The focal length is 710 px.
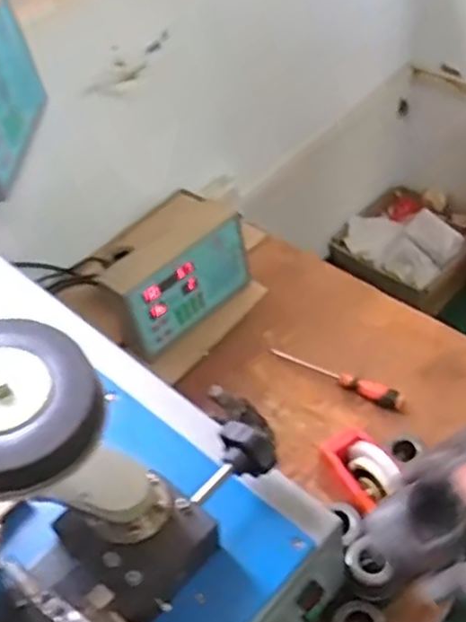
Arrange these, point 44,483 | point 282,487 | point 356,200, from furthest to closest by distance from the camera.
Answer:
point 356,200 > point 282,487 > point 44,483

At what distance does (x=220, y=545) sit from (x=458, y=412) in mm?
478

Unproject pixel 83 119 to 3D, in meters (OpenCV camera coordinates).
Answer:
(-0.231, -0.298, 1.228)

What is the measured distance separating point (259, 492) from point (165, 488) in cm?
11.3

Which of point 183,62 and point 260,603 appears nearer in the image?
point 260,603

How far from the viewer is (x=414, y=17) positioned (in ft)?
5.616

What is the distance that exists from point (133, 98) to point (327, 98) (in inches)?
32.48

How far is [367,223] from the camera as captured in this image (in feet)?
6.241

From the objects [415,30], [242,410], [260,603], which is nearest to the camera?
[260,603]

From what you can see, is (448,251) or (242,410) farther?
(448,251)

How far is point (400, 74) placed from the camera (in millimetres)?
1827

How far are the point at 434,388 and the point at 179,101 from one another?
678mm

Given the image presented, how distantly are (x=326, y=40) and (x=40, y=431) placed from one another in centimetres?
157.7

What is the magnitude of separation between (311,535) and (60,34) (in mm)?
851

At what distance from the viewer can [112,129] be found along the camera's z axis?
1267mm

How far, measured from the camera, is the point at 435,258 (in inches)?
71.91

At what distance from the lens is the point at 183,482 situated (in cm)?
73.0

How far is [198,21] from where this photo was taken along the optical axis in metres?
1.261

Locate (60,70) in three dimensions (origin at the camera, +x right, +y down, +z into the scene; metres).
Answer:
(-0.254, -0.358, 1.181)

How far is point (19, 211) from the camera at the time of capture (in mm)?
1227

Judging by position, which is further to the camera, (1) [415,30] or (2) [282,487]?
(1) [415,30]

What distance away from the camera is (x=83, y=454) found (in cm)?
54.1

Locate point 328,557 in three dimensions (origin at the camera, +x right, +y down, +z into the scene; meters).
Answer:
(0.098, 0.257, 0.708)
